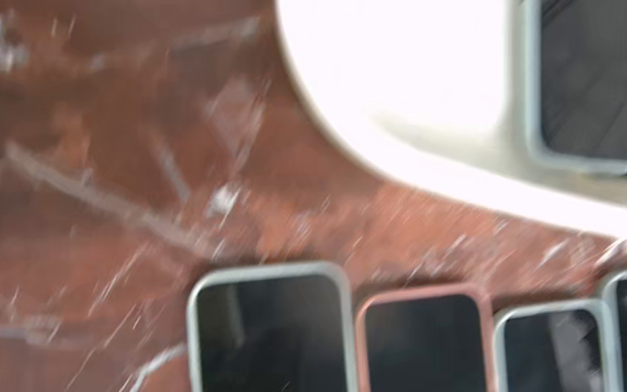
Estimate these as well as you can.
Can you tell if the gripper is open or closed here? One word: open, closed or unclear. Unclear
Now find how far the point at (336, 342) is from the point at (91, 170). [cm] 13.4
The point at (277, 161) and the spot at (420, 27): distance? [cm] 10.6
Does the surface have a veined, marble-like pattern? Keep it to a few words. Yes, it does
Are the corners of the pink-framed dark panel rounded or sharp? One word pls Rounded
